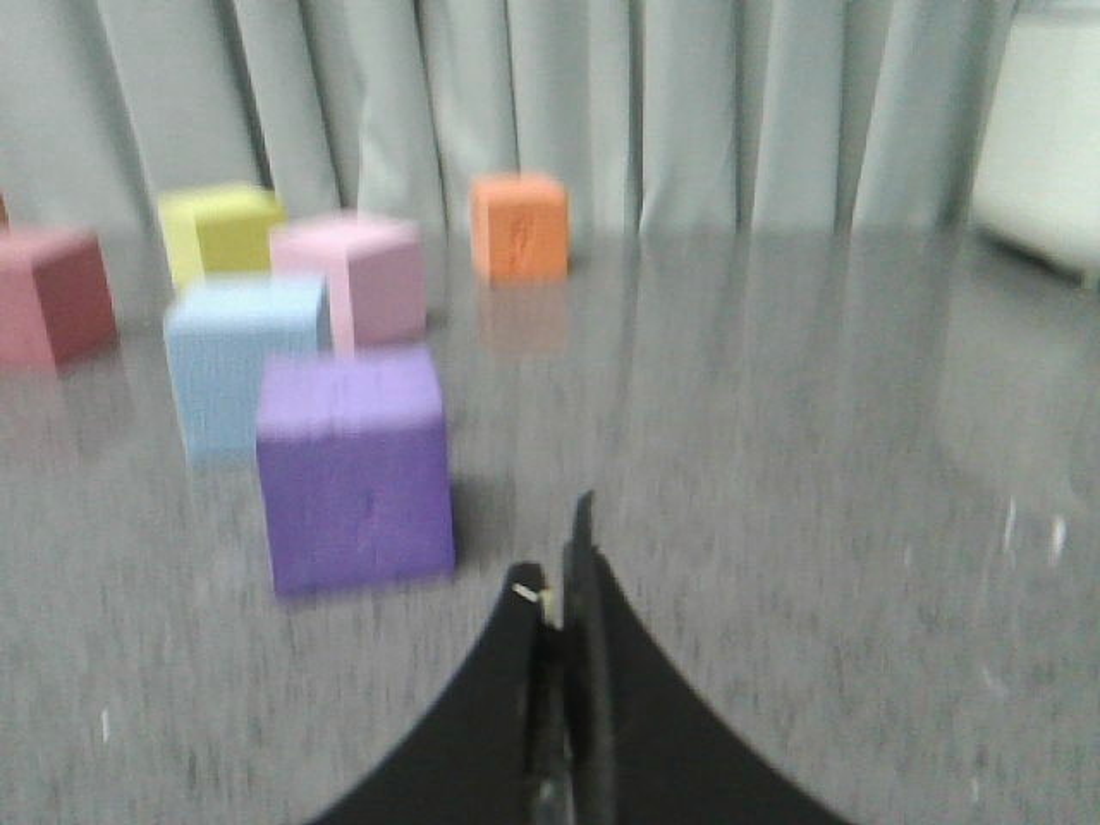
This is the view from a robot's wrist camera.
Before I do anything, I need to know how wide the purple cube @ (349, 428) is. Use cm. 5.7 cm
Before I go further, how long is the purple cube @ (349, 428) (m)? 0.081 m
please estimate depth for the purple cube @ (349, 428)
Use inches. 10.3 in
